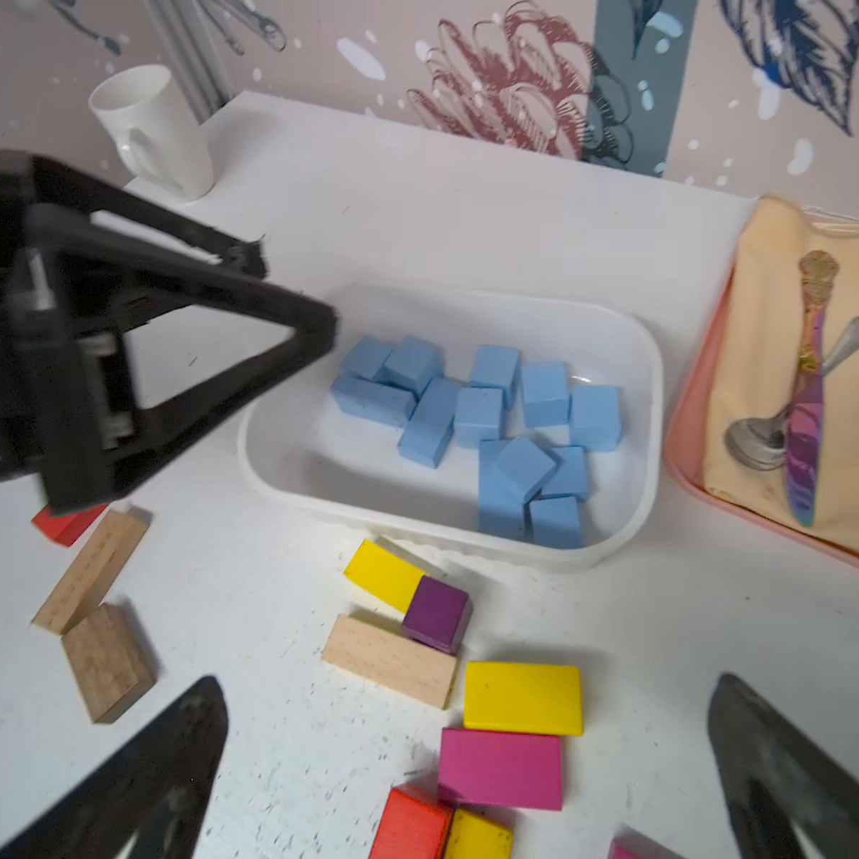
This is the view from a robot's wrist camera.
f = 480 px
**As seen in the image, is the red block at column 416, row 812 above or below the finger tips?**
below

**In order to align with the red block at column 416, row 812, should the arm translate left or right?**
left

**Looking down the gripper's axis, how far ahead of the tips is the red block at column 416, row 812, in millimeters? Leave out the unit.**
61

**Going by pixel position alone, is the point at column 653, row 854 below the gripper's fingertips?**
yes

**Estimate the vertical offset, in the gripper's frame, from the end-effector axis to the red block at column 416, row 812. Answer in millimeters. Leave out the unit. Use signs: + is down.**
158

